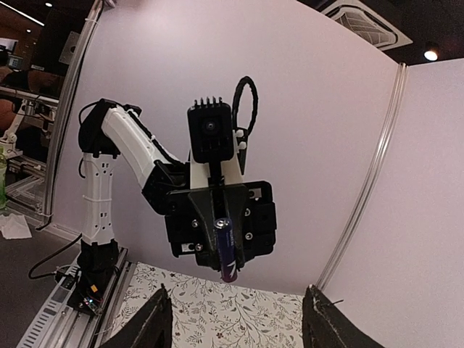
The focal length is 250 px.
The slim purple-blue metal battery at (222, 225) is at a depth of 12.8 centimetres.
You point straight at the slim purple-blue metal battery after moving 0.6 centimetres left and 0.7 centimetres up.
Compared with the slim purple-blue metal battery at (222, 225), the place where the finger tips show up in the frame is lower.
